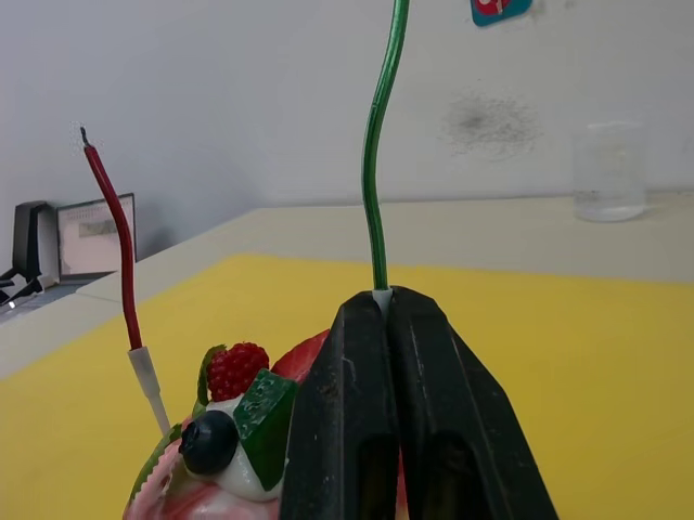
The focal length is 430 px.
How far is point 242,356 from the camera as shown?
0.401ft

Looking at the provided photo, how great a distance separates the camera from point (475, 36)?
54.7 centimetres

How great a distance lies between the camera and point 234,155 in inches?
34.65

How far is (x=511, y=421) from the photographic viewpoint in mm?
61

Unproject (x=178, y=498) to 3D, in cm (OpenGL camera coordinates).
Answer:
(-4.1, -5.8, -10.0)

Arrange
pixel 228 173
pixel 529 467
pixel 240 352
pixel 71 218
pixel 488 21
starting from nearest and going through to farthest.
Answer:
pixel 529 467, pixel 240 352, pixel 488 21, pixel 228 173, pixel 71 218

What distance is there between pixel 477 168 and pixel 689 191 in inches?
9.74

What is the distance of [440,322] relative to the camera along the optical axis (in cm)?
7.7

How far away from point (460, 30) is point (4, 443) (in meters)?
0.628

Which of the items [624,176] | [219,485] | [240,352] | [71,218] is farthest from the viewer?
[71,218]

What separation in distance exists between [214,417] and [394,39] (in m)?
0.098

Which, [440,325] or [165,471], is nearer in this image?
[440,325]

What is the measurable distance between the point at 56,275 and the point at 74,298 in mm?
794

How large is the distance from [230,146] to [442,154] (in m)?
0.466

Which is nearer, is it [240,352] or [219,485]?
[219,485]

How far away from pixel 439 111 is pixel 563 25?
181mm

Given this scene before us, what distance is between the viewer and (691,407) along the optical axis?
0.183 m

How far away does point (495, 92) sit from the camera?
55.8 cm

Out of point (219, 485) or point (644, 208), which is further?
point (644, 208)

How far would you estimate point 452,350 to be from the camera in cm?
7.0

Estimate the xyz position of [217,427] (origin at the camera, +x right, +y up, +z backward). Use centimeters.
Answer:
(-3.2, -4.2, -10.3)

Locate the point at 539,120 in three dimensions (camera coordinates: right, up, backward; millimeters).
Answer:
(246, 176, -538)

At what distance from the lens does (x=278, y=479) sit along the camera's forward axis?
9.6 centimetres
